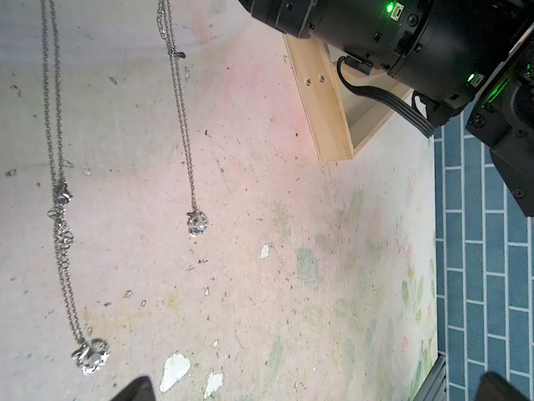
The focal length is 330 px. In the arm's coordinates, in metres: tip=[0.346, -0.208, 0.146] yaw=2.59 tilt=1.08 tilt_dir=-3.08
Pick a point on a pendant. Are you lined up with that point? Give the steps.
Pendant: pixel (90, 357)
Going straight down, the gripper lands at: (98, 307)
Gap right in the image ≈ -0.004 m
Gap up in the image ≈ -0.022 m
Image right, in the arm's axes = (cos(yaw), sin(yaw)) = (cos(2.59), sin(2.59)) = (-0.852, 0.524)
Image up, in the arm's axes = (-sin(yaw), cos(yaw)) = (-0.524, -0.852)
Move = gap right * image right + gap up * image up = -0.004 * (-0.852, 0.524) + (-0.022) * (-0.524, -0.852) = (0.015, 0.017) m
New position = tip + move = (0.346, -0.208) + (0.015, 0.017) = (0.361, -0.191) m
Length of the move = sqrt(0.015^2 + 0.017^2) = 0.023 m
Lined up (within 0.02 m)? 0.023 >= 0.02, so no
